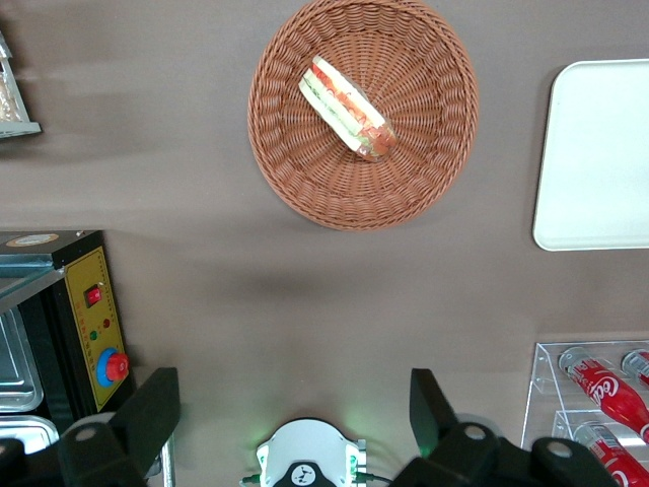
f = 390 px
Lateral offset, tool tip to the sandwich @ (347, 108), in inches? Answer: 1.5 in to the right, more or less.
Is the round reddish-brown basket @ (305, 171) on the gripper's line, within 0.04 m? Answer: No.
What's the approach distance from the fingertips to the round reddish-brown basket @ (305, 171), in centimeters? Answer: Estimated 42.3 cm.
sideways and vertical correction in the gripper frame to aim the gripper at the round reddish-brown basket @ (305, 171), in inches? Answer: It's 0.6 in to the left and 3.7 in up in the gripper's frame.
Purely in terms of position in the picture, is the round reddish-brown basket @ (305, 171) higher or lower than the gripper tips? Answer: The round reddish-brown basket @ (305, 171) is higher in the picture.
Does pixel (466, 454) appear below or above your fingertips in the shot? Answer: In the shot, pixel (466, 454) is below the fingertips.
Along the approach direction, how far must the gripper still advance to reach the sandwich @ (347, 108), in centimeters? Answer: Around 32.1 cm forward.
